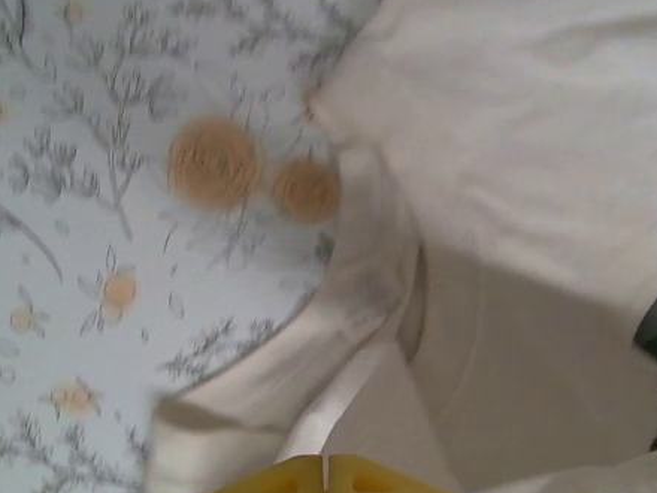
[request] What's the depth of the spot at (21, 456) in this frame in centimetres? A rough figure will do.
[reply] 23
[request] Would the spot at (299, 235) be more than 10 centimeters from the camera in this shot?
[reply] Yes
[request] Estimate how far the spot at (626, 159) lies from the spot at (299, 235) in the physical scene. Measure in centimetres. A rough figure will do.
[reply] 15
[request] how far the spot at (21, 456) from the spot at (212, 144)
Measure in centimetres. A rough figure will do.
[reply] 15
